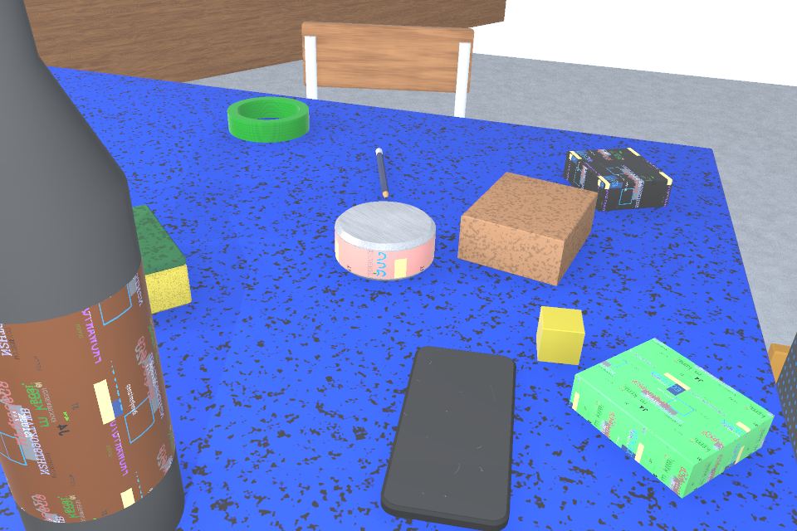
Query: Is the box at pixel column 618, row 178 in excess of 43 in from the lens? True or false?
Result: False
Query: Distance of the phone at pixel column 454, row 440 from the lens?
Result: 16 in
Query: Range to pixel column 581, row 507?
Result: 15 in
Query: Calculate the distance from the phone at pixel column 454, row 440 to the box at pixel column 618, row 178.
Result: 15 in
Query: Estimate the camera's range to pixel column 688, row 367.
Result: 18 in
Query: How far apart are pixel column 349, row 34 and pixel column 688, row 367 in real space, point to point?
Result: 57 in
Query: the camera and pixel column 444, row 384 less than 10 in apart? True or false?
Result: False
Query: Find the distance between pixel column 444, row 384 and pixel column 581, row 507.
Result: 4 in
